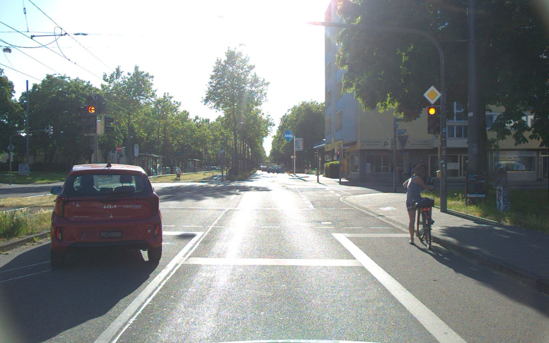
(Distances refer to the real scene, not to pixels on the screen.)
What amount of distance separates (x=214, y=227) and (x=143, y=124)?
153 feet

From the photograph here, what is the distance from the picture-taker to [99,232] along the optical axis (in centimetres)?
673

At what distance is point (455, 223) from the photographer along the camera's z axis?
39.1ft

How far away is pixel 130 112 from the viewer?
1987 inches

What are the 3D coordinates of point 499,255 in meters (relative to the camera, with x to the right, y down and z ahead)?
(3.64, 1.37, 7.62)

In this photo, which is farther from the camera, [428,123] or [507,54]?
[428,123]

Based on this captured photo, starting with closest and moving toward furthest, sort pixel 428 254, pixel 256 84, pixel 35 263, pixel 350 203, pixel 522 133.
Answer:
pixel 35 263
pixel 428 254
pixel 522 133
pixel 350 203
pixel 256 84

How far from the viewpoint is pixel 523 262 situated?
7082mm

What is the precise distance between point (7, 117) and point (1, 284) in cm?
6913

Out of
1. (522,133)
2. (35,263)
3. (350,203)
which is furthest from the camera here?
(350,203)

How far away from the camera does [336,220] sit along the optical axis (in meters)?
13.4

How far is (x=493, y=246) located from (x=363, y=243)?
7.91 ft

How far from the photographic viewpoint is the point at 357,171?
4724cm

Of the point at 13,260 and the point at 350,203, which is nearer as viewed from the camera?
the point at 13,260

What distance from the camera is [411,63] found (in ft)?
66.0

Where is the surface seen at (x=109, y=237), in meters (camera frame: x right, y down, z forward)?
(-2.48, 0.97, 6.79)

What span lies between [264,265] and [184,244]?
2.52 metres

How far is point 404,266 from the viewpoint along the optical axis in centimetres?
726

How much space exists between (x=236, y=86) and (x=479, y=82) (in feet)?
116

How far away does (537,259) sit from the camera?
23.5ft

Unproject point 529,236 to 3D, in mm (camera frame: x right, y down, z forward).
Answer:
(4944, 1274, 9097)

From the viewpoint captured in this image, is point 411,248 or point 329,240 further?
point 329,240

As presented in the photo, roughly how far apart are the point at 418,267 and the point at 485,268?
39.9 inches
